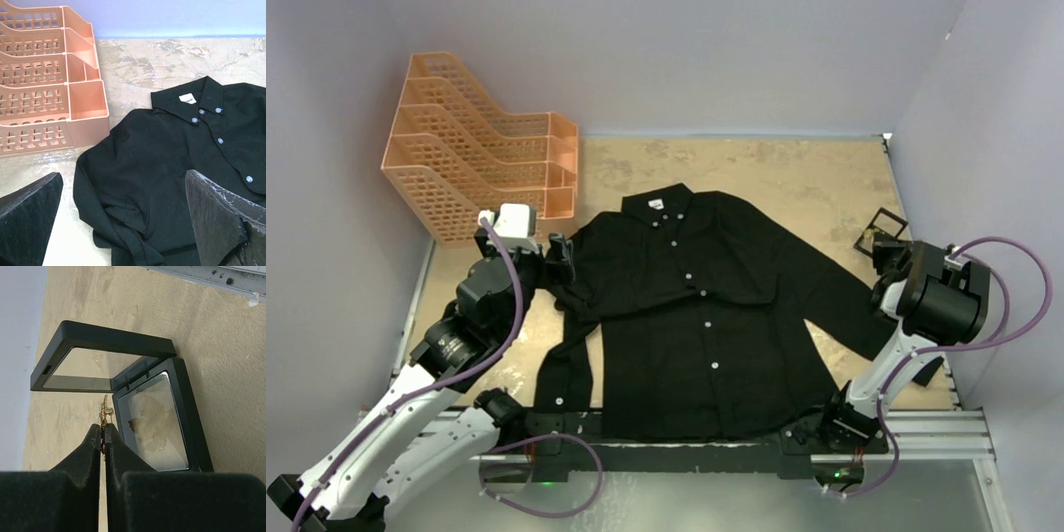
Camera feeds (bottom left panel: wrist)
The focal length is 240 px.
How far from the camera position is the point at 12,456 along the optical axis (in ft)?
1.824

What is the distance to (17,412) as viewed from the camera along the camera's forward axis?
0.500 m

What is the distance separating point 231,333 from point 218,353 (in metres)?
0.011

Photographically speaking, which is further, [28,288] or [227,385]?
[28,288]

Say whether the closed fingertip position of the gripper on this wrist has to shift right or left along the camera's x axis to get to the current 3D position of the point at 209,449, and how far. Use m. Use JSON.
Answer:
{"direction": "right", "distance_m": 0.058}

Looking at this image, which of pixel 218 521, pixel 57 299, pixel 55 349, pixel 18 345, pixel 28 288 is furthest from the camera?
pixel 18 345

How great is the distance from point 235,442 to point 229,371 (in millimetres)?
34

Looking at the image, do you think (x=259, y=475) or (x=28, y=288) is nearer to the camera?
(x=259, y=475)

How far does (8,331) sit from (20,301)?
5.7cm

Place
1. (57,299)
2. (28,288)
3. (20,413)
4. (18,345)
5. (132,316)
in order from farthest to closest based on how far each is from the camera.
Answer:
(20,413)
(18,345)
(28,288)
(57,299)
(132,316)

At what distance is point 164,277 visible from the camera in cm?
15.6

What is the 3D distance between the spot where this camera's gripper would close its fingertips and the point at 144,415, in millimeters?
31

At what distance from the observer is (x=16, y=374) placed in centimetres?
45.5

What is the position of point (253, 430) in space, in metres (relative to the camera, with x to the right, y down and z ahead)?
(0.053, 0.014, 0.113)

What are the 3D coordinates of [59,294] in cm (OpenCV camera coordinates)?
(-9.9, -14.0, 31.4)

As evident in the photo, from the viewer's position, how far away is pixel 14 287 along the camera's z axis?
14.80 inches

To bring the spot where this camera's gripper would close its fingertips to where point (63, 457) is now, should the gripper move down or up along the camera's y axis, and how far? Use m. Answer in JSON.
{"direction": "down", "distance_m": 0.059}

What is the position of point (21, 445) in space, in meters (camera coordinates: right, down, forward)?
(-0.269, 0.113, 0.553)

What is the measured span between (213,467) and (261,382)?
48 millimetres

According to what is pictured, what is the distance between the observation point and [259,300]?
110 mm

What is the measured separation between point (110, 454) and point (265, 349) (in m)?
0.079

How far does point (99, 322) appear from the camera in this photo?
0.742ft

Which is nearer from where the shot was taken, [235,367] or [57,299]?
[235,367]

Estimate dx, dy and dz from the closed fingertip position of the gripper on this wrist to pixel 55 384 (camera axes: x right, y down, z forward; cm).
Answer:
(-3.4, -2.7, 0.8)

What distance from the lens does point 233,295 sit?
12.0 centimetres

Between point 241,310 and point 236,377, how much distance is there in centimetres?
3.0

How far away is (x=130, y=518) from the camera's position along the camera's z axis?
0.102 ft
